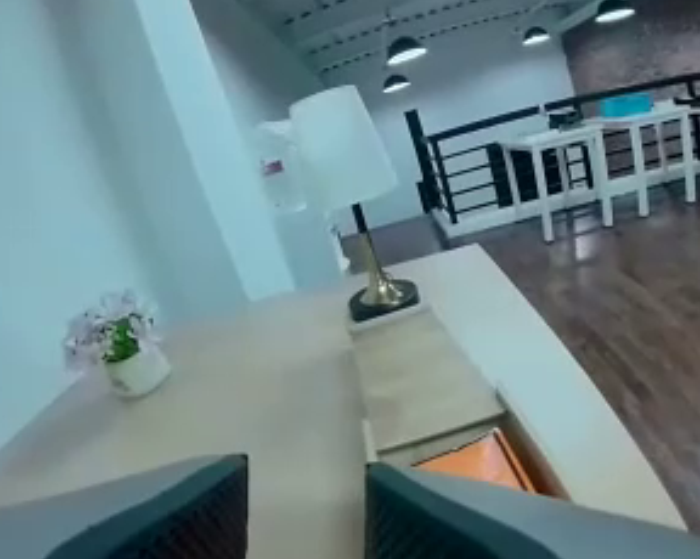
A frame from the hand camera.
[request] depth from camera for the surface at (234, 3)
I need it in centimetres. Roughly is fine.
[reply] 267 centimetres
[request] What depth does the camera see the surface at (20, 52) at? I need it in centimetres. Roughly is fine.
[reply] 71 centimetres
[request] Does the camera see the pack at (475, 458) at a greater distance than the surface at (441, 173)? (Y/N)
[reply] N
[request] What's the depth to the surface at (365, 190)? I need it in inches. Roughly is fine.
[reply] 22 inches
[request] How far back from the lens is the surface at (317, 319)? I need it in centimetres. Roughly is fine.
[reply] 72 centimetres
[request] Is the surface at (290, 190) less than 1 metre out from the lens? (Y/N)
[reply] N
